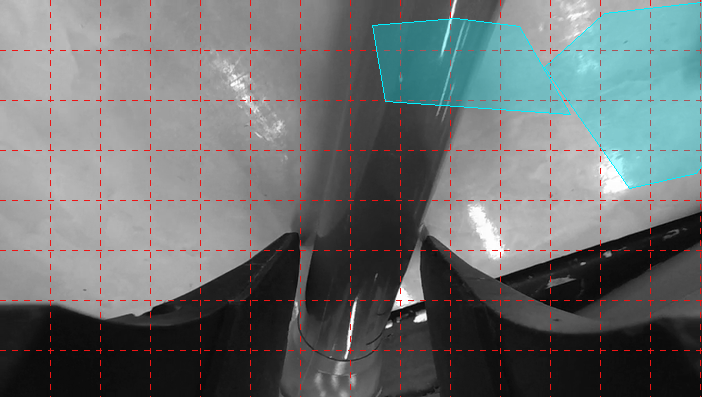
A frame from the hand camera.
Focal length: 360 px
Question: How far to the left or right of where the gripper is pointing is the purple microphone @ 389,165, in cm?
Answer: 1.0 cm right

